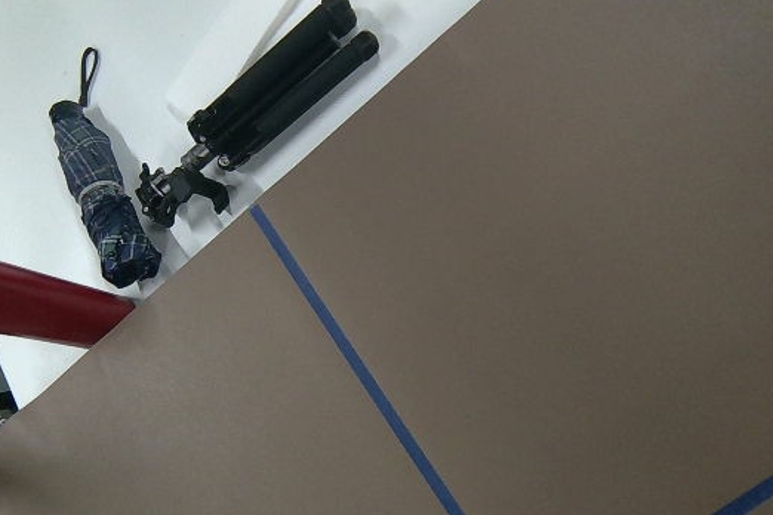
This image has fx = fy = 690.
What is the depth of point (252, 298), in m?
0.586
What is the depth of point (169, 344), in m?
0.611
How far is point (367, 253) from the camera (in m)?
0.551
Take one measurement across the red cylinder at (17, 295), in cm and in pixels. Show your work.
True size ≈ 6.0 cm
Opposite edges: (7, 333), (25, 269)
Apparent size = √((25 − 7)² + (333 − 269)²) = 66 px
